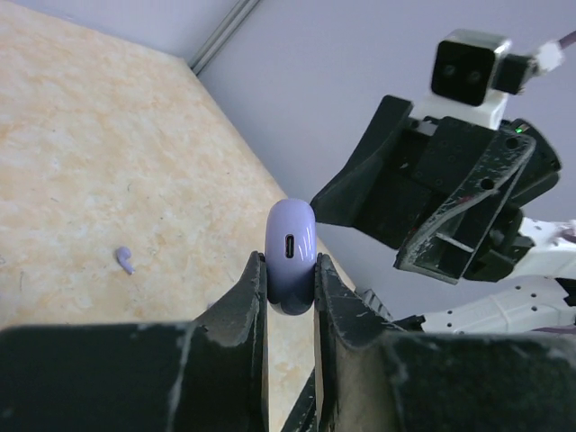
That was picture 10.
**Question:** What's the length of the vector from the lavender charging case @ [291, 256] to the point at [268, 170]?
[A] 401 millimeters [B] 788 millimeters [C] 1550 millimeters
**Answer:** [B]

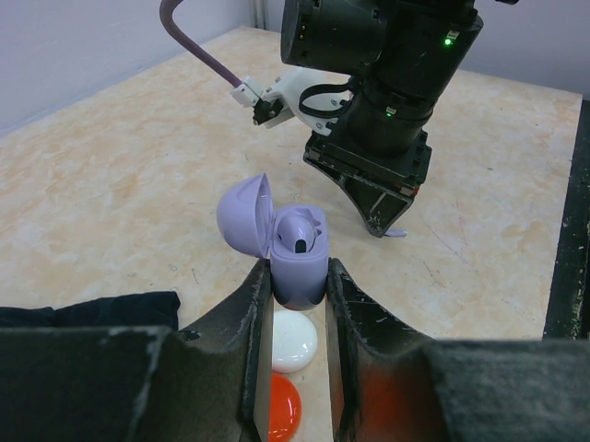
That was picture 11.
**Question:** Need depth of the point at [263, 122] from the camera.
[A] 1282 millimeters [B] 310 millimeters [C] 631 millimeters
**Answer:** [B]

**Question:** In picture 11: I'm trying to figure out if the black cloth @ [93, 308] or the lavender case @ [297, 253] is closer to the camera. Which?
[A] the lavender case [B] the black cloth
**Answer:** [A]

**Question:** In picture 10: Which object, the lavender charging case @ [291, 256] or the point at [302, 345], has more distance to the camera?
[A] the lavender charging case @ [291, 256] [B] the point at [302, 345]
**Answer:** [B]

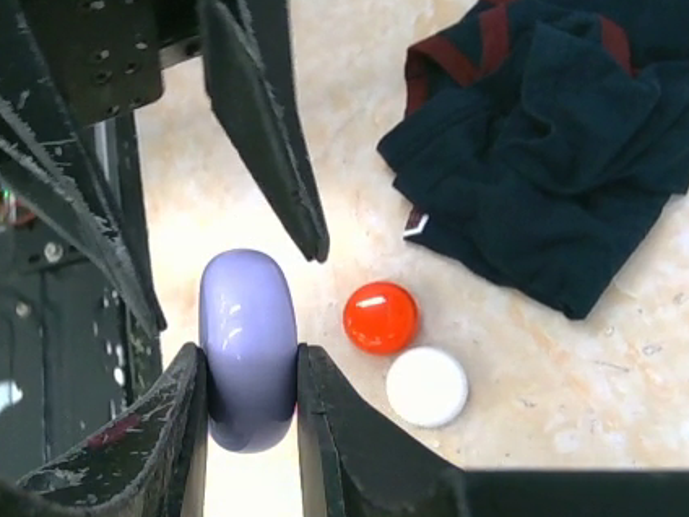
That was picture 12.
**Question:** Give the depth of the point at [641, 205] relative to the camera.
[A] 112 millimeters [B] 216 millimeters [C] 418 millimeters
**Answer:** [C]

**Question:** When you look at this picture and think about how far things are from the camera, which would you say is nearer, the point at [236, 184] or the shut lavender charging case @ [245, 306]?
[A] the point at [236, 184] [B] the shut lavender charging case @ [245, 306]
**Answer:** [B]

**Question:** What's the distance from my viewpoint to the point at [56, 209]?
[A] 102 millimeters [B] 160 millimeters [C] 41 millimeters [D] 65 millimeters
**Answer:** [B]

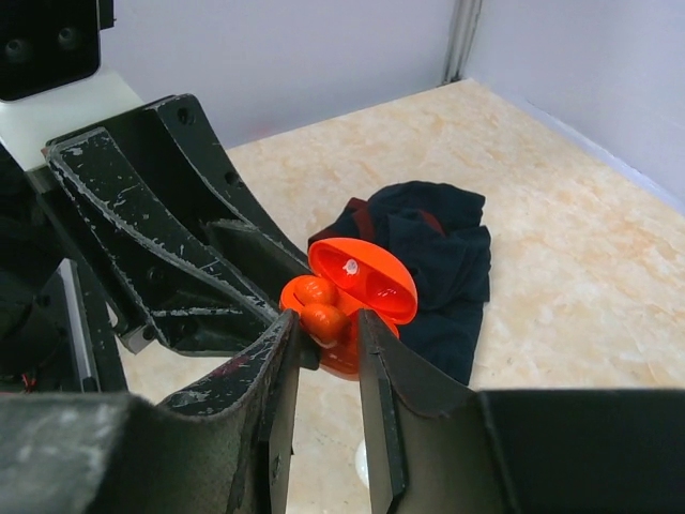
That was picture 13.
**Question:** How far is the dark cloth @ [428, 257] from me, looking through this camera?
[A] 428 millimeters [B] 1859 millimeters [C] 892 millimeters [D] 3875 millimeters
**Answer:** [A]

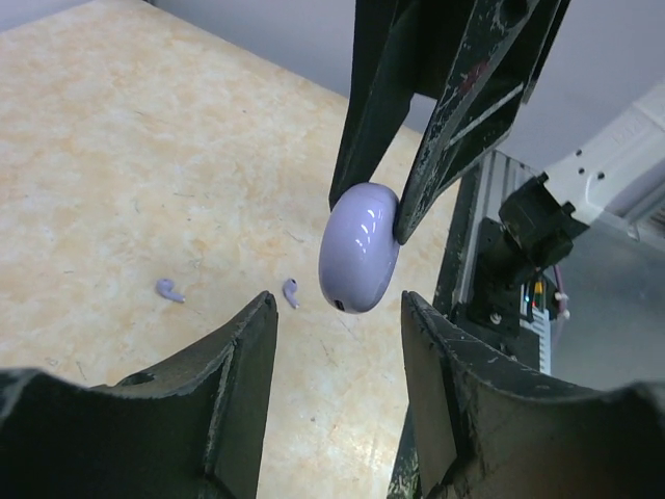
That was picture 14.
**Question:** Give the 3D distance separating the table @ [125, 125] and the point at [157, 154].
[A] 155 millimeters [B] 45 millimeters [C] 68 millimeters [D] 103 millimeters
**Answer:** [C]

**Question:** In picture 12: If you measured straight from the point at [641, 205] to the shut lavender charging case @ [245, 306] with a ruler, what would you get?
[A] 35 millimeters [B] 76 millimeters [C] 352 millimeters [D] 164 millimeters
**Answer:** [C]

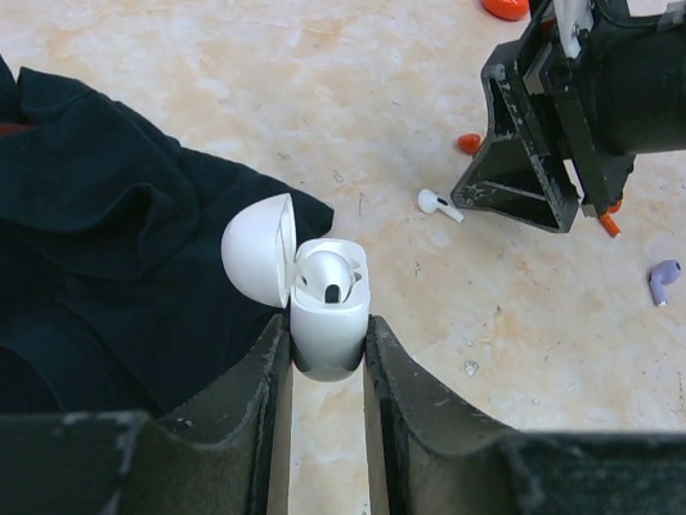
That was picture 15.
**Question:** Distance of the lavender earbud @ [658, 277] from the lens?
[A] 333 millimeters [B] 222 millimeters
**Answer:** [A]

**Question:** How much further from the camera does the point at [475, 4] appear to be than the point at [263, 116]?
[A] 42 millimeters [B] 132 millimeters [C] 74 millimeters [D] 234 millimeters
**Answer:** [B]

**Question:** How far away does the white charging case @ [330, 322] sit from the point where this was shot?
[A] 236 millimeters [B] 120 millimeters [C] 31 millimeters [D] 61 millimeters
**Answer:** [B]

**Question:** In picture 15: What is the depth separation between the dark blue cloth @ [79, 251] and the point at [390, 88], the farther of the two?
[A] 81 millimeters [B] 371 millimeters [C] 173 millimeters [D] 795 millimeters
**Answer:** [C]

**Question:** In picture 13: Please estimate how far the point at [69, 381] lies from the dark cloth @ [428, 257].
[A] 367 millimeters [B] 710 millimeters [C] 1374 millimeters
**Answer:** [A]

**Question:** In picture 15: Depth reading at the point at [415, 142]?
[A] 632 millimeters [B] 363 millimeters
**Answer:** [B]

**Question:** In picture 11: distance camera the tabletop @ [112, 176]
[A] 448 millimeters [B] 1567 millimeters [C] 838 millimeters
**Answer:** [A]

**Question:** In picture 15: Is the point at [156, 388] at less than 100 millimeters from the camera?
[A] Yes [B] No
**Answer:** [B]

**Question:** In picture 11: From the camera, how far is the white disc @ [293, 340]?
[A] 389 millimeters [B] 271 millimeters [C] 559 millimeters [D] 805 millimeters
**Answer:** [B]

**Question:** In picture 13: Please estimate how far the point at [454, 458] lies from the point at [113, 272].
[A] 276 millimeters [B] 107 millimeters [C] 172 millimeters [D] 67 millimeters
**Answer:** [C]

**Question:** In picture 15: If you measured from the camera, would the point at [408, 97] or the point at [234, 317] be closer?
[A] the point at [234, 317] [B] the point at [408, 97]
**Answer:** [A]

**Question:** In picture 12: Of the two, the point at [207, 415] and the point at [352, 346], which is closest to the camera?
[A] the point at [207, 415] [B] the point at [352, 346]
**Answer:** [A]

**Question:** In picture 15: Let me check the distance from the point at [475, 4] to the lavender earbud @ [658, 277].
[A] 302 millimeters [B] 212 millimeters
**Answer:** [A]

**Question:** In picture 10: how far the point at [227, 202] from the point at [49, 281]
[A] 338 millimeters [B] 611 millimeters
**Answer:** [A]

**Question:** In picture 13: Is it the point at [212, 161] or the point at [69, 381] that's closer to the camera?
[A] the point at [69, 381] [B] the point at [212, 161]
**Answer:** [B]

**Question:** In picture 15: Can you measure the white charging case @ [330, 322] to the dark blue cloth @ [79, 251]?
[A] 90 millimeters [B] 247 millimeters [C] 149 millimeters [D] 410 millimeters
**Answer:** [C]

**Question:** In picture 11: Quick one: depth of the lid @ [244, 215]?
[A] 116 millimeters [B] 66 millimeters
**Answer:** [A]

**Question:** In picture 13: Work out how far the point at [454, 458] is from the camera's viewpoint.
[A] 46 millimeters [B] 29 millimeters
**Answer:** [A]

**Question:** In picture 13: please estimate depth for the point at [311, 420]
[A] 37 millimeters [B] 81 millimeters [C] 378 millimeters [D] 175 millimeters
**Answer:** [C]

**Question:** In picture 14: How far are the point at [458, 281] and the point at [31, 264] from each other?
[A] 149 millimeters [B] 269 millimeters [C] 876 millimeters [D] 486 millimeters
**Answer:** [D]

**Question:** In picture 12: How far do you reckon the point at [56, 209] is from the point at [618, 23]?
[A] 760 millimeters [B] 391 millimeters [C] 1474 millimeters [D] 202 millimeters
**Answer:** [B]

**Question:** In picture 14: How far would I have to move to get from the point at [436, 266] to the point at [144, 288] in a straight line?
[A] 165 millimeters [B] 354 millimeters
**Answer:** [B]

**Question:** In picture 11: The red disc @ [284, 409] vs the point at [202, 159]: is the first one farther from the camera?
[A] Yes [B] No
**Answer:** [B]

